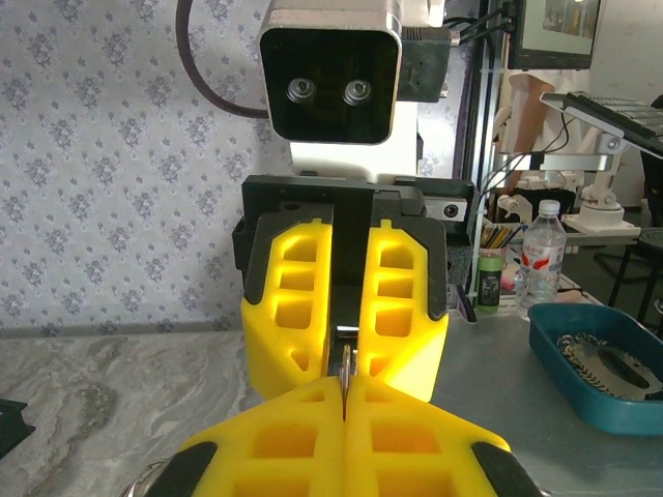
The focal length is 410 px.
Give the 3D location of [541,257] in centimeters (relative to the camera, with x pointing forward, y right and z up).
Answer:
(71.6, 36.3, -1.4)

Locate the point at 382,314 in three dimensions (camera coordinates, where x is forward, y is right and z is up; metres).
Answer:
(0.119, 0.014, -0.019)

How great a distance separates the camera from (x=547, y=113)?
694 millimetres

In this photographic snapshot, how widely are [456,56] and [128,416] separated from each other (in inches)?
29.62

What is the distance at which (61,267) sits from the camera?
30.55 inches

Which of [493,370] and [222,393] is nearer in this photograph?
[222,393]

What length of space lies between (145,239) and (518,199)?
983 millimetres

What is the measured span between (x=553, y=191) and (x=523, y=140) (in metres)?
0.535

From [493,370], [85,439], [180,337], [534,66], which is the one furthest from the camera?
[180,337]

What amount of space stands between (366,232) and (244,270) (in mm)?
58

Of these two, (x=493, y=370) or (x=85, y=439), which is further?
(x=493, y=370)

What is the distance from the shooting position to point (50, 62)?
653 mm

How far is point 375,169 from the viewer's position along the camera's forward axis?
7.60 inches

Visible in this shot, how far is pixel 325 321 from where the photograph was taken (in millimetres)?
117

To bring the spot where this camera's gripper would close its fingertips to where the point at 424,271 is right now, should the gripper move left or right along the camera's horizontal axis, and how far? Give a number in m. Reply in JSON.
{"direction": "right", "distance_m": 0.026}

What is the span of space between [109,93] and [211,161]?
195 mm

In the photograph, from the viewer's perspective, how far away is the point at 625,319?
0.655m

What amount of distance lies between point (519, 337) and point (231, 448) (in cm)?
75.6

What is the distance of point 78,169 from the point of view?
714 millimetres

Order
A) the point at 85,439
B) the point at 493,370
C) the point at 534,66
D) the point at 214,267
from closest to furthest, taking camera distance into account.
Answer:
1. the point at 85,439
2. the point at 534,66
3. the point at 493,370
4. the point at 214,267

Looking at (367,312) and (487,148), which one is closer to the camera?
(367,312)

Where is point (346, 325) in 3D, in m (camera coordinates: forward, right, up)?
(0.181, 0.004, -0.034)

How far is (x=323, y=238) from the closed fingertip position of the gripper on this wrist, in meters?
0.058

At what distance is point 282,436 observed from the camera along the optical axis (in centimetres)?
7.2

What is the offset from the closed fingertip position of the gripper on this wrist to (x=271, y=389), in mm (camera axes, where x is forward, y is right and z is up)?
(22, -20, -5)

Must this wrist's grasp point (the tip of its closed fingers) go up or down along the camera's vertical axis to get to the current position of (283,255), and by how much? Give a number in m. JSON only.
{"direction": "up", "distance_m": 0.033}

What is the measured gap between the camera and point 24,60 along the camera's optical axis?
0.649 meters
